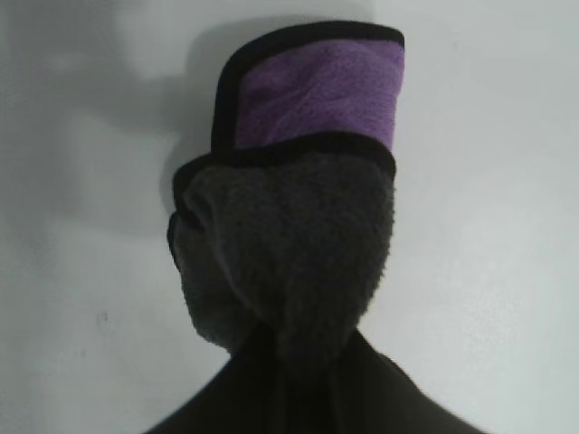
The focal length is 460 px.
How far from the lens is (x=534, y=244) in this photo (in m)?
0.226

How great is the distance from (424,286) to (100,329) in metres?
0.164

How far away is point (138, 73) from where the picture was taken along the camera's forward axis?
0.223 metres

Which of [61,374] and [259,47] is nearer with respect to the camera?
[259,47]

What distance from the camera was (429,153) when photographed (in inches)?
8.77

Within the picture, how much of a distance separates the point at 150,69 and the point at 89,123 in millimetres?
40

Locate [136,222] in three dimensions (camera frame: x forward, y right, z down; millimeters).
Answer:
(230, -77, 8)

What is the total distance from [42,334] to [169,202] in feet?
0.309

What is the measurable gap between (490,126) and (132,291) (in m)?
0.192

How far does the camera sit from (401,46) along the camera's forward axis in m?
0.210

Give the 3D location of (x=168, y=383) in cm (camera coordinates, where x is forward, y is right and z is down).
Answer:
(23.9, -6.3, 9.0)

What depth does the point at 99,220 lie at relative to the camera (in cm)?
23.0

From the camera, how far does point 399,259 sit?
0.750 feet

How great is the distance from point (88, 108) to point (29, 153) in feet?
0.121

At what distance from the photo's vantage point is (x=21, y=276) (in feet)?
0.769

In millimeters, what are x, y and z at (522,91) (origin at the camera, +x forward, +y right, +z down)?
(219, 107, -54)

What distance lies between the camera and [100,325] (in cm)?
23.6

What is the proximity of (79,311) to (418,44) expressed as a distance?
8.29 inches

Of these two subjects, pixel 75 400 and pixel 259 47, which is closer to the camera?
pixel 259 47

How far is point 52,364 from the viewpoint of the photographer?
9.40 inches
